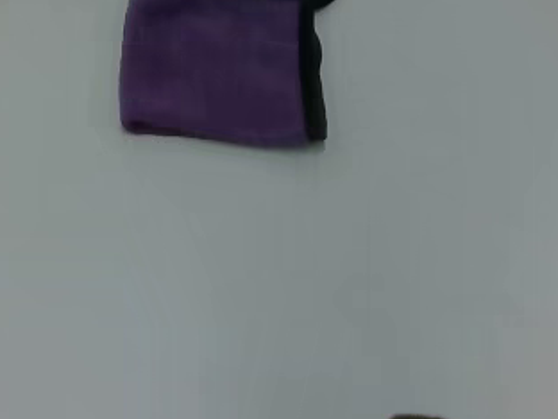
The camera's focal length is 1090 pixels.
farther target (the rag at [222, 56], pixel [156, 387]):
rag at [222, 56]
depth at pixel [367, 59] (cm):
63.3
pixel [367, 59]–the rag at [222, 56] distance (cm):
8.7
